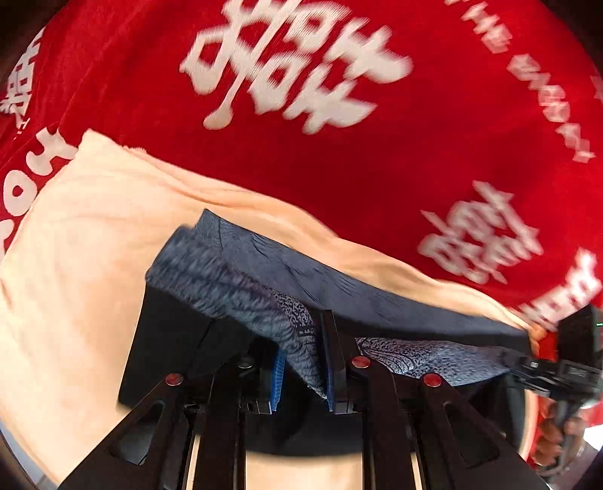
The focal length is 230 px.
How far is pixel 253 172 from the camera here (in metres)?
0.24

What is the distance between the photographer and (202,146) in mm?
220

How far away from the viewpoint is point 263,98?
17.7cm

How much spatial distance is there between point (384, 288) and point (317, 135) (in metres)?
0.19

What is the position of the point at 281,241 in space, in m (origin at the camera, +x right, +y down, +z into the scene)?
(-0.021, -0.016, 0.248)

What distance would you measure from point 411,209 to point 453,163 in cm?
7.3

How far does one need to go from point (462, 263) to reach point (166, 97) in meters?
0.42

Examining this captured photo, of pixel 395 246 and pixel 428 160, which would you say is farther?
pixel 395 246

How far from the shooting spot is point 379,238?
0.28m

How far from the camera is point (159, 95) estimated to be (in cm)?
17.4

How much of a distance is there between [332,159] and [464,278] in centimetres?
25.5

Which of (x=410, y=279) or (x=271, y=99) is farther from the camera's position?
(x=410, y=279)

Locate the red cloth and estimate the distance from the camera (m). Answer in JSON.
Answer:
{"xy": [340, 151], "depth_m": 0.208}

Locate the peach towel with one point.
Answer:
[74,245]

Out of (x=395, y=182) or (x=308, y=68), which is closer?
(x=308, y=68)

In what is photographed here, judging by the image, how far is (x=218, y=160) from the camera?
0.23m

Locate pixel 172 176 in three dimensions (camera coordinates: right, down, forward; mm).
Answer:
(-152, -94, 232)

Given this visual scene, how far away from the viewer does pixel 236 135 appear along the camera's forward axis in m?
0.21

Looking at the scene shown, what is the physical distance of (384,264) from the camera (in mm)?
279
